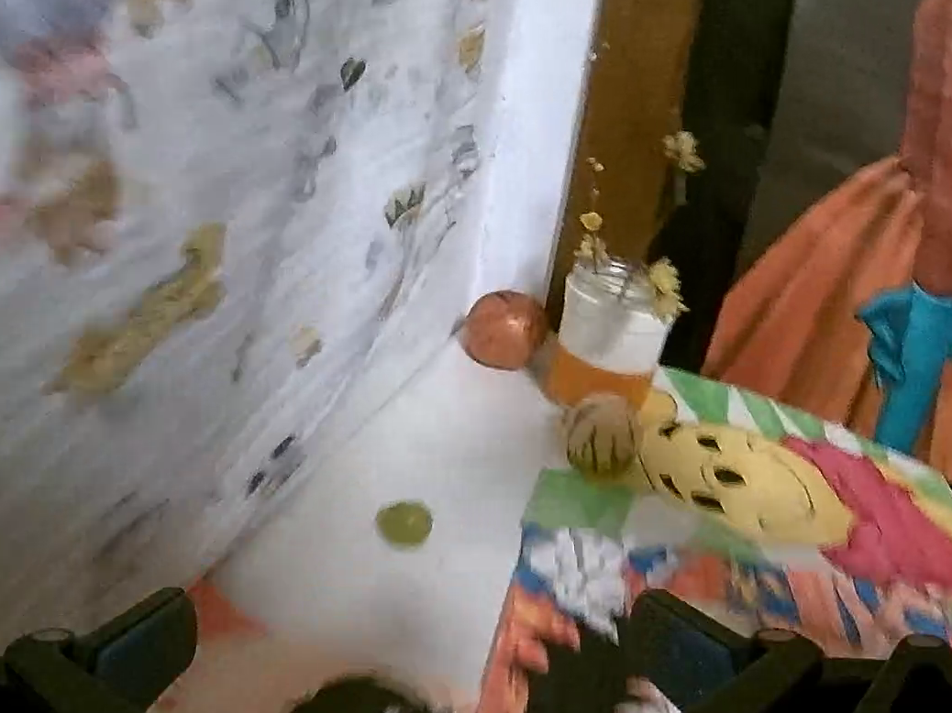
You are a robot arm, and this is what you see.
So which is further, the reddish apple-like fruit at column 505, row 329 or the striped yellowish round fruit at column 602, row 439? Tell me briefly. It would be the reddish apple-like fruit.
So which is further, the jar at column 615, row 338 or the orange dress at column 837, row 280? Tell me briefly. It would be the orange dress.
So which is further, the patterned cloth at column 40, row 207 or the small green grape at column 404, row 524? Tell me briefly. It would be the small green grape.
How far apart, point to point, are the wooden post at column 646, row 24 and the striped yellowish round fruit at column 602, row 439? No need to be exact. Tell me briefly. Around 0.33 meters, point to point.
